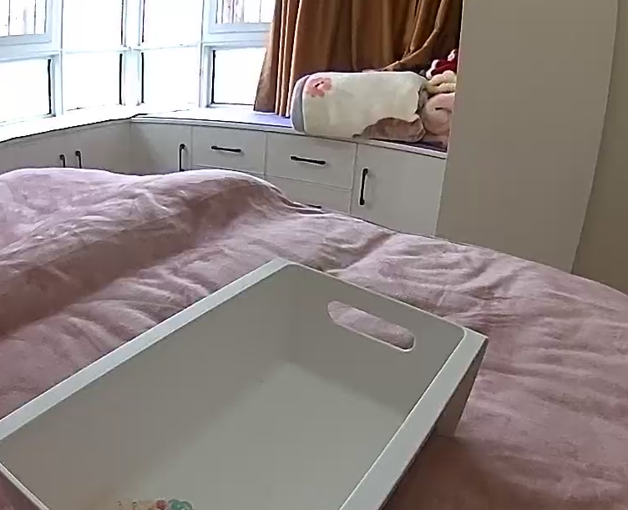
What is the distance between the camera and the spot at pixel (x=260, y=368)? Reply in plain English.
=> The z-distance from the camera to the spot at pixel (x=260, y=368) is 1.4 ft.
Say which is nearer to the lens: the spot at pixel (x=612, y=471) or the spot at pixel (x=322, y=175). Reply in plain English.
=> Between the spot at pixel (x=612, y=471) and the spot at pixel (x=322, y=175), the one that comes first in depth is the spot at pixel (x=612, y=471).
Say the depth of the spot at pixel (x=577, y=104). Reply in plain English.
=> The spot at pixel (x=577, y=104) has a depth from the camera of 3.6 ft.
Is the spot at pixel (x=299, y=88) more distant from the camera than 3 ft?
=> Yes.
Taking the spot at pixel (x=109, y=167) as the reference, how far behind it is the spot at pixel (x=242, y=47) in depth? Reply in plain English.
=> The camera's distance to the spot at pixel (x=242, y=47) is greater than its distance to the spot at pixel (x=109, y=167) by 1.2 ft.
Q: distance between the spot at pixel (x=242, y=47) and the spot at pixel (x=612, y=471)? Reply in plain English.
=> From the spot at pixel (x=242, y=47) to the spot at pixel (x=612, y=471) it is 8.4 ft.
